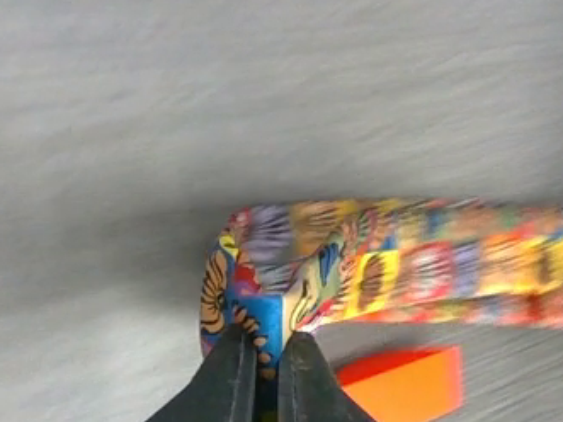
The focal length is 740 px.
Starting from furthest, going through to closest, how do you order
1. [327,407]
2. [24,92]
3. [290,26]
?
[290,26], [24,92], [327,407]

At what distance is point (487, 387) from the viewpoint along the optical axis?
29.8cm

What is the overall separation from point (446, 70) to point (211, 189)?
0.339ft

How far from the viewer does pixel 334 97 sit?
9.66 inches

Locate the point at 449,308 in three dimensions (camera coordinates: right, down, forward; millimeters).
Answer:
(58, 34, 254)

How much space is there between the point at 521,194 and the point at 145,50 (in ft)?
0.544

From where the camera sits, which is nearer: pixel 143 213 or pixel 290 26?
pixel 143 213

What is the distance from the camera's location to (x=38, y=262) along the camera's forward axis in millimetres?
199

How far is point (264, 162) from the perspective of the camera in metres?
0.233

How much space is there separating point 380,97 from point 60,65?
109 millimetres

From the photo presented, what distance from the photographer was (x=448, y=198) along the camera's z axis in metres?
0.274

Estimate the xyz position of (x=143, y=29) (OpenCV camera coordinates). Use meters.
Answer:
(-0.039, -0.051, 0.209)

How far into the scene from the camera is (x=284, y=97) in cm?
23.5

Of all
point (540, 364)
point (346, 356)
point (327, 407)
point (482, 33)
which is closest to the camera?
point (327, 407)

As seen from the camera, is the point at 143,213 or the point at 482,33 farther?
the point at 482,33

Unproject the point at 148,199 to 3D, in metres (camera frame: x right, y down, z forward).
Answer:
(-0.039, -0.003, 0.214)

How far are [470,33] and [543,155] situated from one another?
0.207 ft

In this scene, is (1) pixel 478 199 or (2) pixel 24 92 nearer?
(2) pixel 24 92

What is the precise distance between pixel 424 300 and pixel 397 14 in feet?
0.322

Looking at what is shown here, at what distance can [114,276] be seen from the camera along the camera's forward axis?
211 millimetres

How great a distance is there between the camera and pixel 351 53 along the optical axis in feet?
0.813

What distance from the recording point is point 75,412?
0.208 metres

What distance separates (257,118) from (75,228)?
6.6 cm
